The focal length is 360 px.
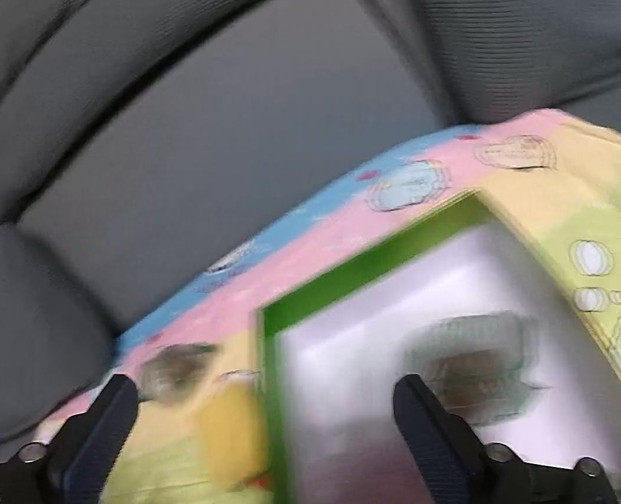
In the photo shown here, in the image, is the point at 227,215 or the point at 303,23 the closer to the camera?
the point at 303,23

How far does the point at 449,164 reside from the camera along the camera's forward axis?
0.425 m

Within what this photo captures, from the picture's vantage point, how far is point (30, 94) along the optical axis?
434mm

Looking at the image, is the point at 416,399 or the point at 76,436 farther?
the point at 416,399

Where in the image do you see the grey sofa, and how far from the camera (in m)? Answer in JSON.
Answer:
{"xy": [211, 126], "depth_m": 0.528}

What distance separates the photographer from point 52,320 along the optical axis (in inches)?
18.87

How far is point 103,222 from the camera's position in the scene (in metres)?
0.568

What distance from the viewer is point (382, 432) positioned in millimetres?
236

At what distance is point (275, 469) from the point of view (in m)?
0.184

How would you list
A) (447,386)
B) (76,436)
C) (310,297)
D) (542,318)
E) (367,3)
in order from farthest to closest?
(367,3) > (310,297) > (542,318) > (447,386) > (76,436)

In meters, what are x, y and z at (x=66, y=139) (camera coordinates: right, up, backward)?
(-0.399, 0.199, -0.485)

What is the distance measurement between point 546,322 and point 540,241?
89 mm

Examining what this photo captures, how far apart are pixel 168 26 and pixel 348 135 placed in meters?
0.322

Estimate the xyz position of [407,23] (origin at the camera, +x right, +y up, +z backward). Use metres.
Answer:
(0.167, 0.370, -0.489)

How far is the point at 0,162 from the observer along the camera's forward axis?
0.459 m

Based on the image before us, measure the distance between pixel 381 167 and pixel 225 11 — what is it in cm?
33.5

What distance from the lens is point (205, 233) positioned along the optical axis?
0.590m

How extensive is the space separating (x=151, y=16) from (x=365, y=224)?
428 mm
